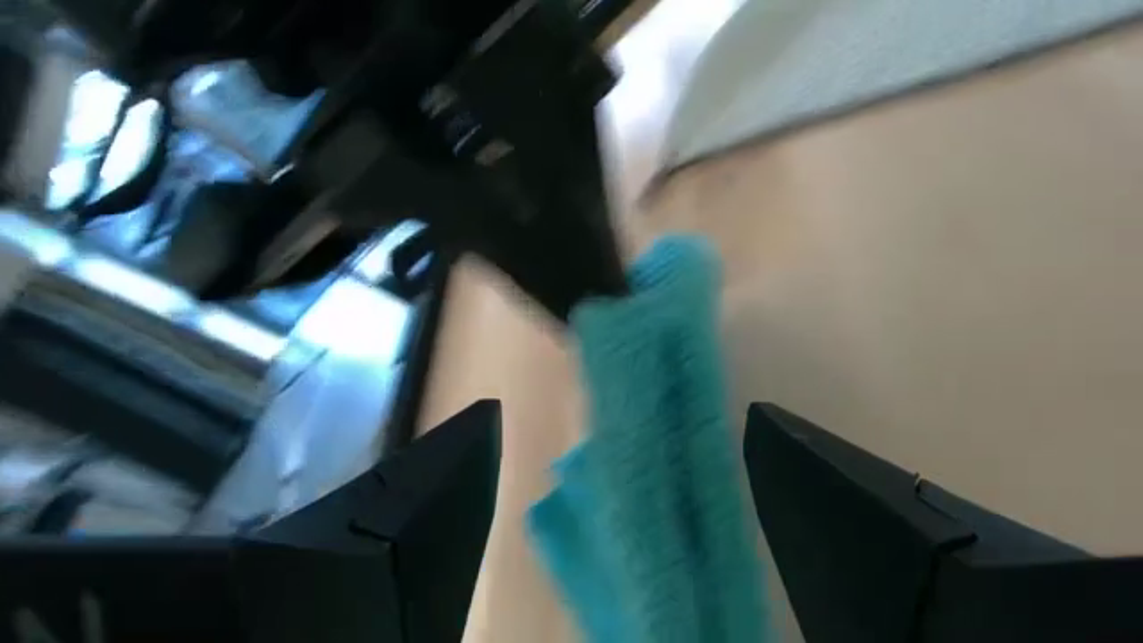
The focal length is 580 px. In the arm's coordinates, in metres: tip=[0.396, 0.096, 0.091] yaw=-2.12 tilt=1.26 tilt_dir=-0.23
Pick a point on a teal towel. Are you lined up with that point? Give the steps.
Teal towel: at (640, 526)
Where the gripper would land if lowered vertically: (871, 574)
Gap right in the picture ≈ -0.027 m
Gap up in the picture ≈ 0.002 m
Picture right, in the arm's axes = (cos(yaw), sin(yaw)) = (cos(-2.12), sin(-2.12)) = (-0.522, -0.853)
Picture up, in the arm's axes = (-sin(yaw), cos(yaw)) = (0.853, -0.522)
Move = gap right · picture right + gap up · picture up = -0.027 · (-0.522, -0.853) + 0.002 · (0.853, -0.522) = (0.016, 0.022) m
New position = tip + move = (0.396, 0.096) + (0.016, 0.022) = (0.412, 0.118) m
Length of the move = √(0.016² + 0.022²) = 0.027 m
Lined up (within 0.02 m)? 0.027 ≥ 0.02, so no
